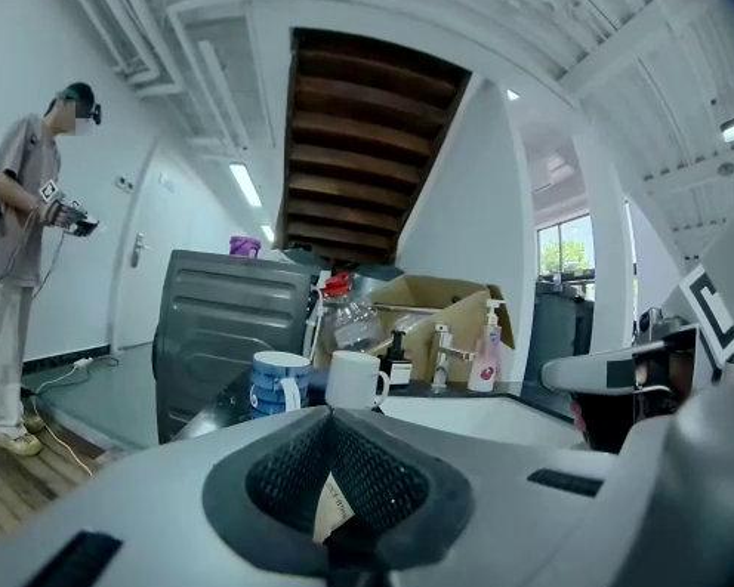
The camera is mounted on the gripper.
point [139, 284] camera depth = 4.9 feet
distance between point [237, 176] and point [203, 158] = 1.6 feet
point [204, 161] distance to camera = 7.0 feet
